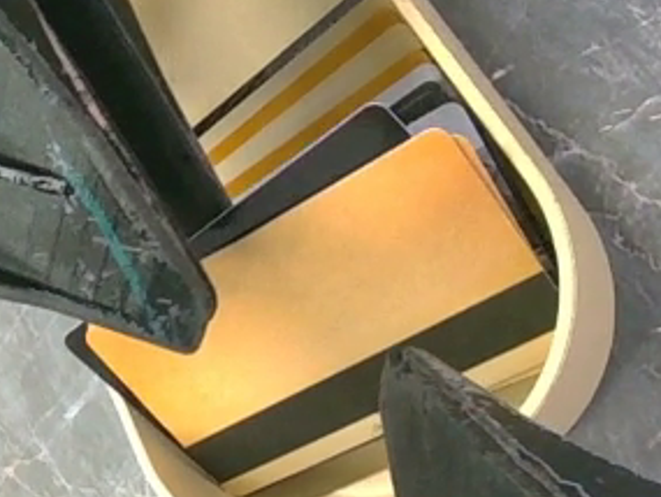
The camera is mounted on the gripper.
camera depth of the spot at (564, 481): 3.8 inches
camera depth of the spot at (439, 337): 7.9 inches
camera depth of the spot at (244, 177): 9.5 inches
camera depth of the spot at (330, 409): 8.3 inches
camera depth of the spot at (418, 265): 7.7 inches
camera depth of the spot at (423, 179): 7.5 inches
